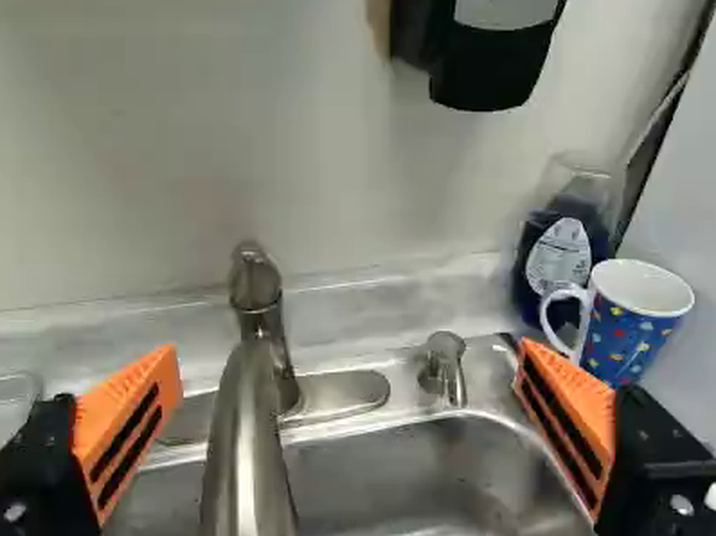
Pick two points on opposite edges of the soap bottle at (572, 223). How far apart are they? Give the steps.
Real size ~ 20.3 cm
Edge pixels: (532, 327), (594, 168)
Apparent size = sqrt((594 - 532)**2 + (327 - 168)**2) = 171 px
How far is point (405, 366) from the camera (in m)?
0.52
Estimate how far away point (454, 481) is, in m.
0.50
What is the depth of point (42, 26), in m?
0.33
